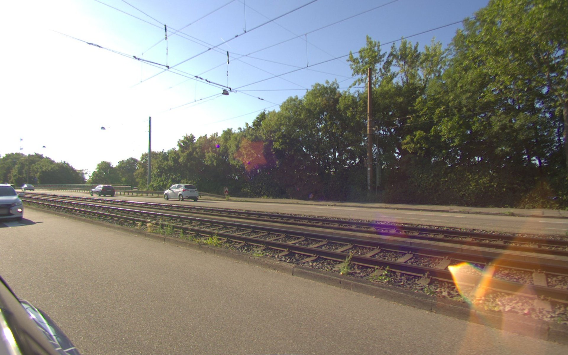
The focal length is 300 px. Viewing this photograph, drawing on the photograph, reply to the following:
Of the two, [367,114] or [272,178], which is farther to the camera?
[272,178]

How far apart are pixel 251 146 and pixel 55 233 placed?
80.9 feet

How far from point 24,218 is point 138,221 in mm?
6398

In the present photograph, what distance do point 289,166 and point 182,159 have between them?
17.0 m

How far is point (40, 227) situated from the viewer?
990 cm

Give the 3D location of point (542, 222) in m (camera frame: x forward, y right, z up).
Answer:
(13.02, 11.59, -1.95)

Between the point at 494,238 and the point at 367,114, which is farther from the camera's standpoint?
the point at 367,114

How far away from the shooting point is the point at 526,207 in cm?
1895

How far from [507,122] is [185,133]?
128 ft

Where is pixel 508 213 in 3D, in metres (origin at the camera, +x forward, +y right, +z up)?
(16.70, 12.92, -2.01)

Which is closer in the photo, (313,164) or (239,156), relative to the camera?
(313,164)

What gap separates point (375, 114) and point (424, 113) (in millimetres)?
6183

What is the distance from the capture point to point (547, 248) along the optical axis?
679cm

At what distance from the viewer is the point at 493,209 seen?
60.1 feet

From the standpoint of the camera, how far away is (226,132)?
136 ft

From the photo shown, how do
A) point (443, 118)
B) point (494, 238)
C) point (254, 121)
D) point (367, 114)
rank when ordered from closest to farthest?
point (494, 238), point (443, 118), point (367, 114), point (254, 121)

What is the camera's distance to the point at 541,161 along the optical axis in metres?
23.3

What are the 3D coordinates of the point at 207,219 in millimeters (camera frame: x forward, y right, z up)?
(11444, -2807, -1605)

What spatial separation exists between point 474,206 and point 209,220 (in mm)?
18854

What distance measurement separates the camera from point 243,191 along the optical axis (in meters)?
34.5

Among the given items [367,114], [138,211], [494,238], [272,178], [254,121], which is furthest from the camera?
[254,121]

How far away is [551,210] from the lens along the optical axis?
17773 mm

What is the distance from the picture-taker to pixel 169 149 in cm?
4504
